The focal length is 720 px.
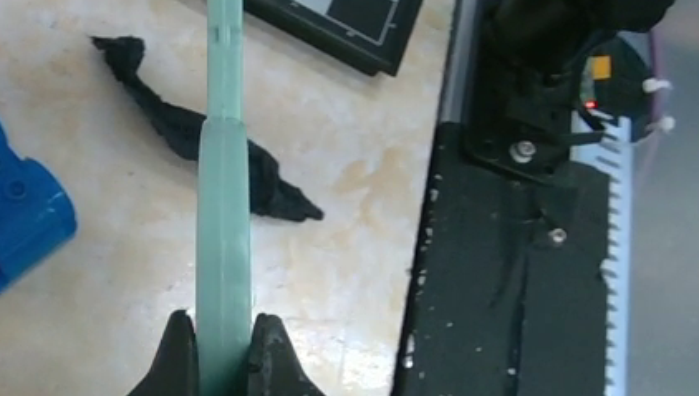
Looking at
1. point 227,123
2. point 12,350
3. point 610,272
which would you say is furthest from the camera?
point 610,272

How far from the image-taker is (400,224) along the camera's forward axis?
0.403 metres

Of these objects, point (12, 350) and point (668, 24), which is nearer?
point (12, 350)

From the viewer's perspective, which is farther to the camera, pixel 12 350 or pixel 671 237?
pixel 671 237

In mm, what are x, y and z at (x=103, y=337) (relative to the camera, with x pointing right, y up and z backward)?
(-112, -63, -311)

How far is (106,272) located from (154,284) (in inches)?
0.92

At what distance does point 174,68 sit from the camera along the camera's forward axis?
0.384 meters

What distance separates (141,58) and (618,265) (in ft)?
0.979

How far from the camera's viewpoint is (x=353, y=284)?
37.6 cm

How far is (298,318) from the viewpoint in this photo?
1.164 ft

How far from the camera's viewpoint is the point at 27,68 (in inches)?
13.71

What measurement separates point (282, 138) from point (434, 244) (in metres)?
0.102

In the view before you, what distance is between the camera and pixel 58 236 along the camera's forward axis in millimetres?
298

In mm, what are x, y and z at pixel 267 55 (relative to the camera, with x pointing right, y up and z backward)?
(-48, 81, -412)

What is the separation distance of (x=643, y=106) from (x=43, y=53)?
0.383 m

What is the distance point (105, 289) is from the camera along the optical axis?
12.61 inches

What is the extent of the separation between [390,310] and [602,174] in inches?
7.00

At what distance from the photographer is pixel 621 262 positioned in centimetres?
44.9

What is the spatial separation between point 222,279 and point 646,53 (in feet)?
1.596

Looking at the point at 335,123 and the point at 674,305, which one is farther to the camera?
the point at 674,305

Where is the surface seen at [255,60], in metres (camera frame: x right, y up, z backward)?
(-0.054, 0.078, -0.407)

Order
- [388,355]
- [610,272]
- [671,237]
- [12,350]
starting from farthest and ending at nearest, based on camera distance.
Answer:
[671,237], [610,272], [388,355], [12,350]

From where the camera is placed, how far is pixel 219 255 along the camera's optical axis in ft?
0.416
